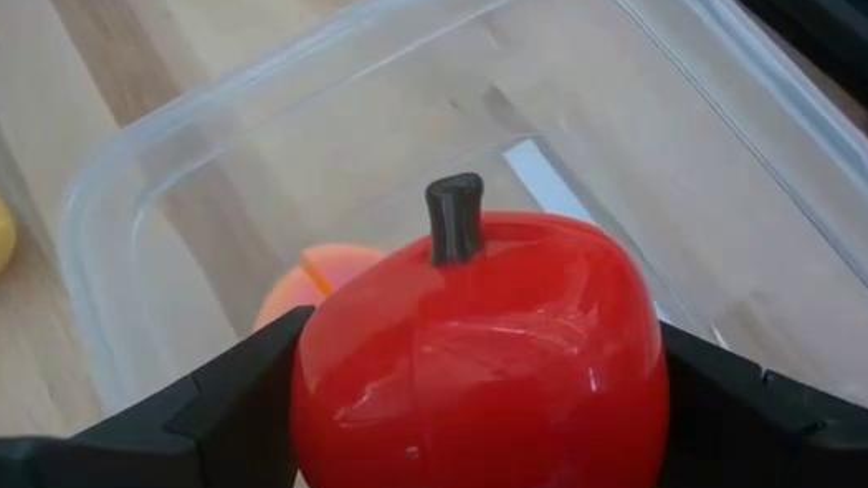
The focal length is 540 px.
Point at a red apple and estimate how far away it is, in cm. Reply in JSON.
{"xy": [480, 369], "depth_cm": 6.3}
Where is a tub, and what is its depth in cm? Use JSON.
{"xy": [802, 214], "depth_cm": 17.8}
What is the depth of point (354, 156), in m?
0.204
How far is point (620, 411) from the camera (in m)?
0.064
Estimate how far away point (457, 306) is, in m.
0.068
